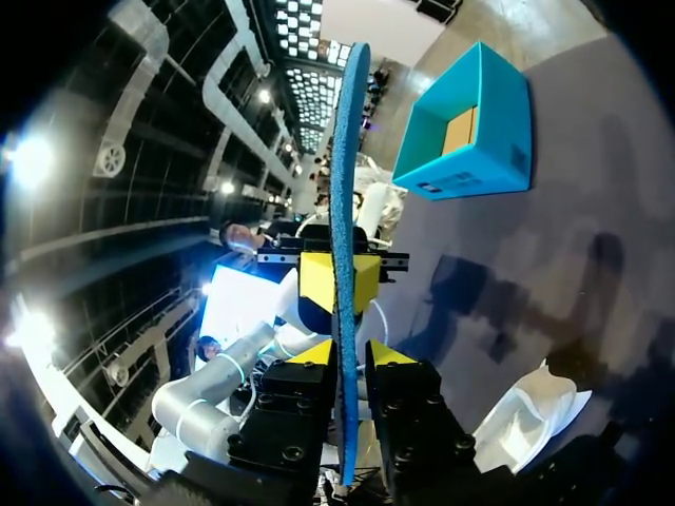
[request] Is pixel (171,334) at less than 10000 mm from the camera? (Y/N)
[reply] Y
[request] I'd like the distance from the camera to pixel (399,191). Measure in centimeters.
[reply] 177.5 cm
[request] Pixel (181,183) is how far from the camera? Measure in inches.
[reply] 155.9 in
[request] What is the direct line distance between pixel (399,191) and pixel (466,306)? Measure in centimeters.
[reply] 155.1 cm
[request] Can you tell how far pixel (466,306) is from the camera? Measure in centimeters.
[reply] 38.2 cm
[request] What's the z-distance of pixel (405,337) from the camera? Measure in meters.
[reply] 0.572 m
